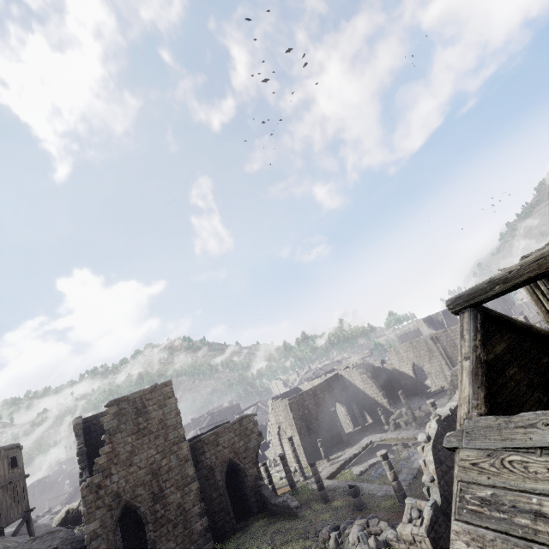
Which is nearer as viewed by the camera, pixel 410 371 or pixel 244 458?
pixel 244 458

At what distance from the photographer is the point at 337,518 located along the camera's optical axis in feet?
53.2

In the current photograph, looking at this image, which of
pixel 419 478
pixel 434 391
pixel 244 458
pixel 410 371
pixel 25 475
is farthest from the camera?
pixel 410 371

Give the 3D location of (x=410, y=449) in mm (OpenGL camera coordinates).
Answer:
(12004, -15412, -24234)

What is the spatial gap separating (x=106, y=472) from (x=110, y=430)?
2.18 metres

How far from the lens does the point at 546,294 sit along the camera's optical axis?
58.7 ft

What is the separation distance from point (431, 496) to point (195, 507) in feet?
45.4

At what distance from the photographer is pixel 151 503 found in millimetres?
16406

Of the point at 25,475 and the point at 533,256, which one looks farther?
the point at 25,475

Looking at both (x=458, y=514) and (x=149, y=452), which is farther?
(x=149, y=452)

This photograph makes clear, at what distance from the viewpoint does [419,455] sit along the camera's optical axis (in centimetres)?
2122

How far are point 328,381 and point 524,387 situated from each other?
34.1 meters

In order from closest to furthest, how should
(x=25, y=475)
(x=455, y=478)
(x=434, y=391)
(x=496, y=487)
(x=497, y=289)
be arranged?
(x=496, y=487), (x=455, y=478), (x=497, y=289), (x=25, y=475), (x=434, y=391)

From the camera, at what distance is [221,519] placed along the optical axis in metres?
18.6

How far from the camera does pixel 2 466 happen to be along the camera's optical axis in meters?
23.7

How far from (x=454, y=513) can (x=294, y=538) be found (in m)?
15.7

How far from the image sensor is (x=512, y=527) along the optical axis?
9.89ft

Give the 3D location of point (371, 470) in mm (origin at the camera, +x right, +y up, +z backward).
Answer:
(8234, -16725, -23422)

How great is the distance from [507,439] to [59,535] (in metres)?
26.4

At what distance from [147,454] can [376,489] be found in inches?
618

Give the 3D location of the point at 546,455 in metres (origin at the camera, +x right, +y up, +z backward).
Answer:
(3.19, -2.11, -3.21)

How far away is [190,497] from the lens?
1745cm

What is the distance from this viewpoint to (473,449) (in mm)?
3893
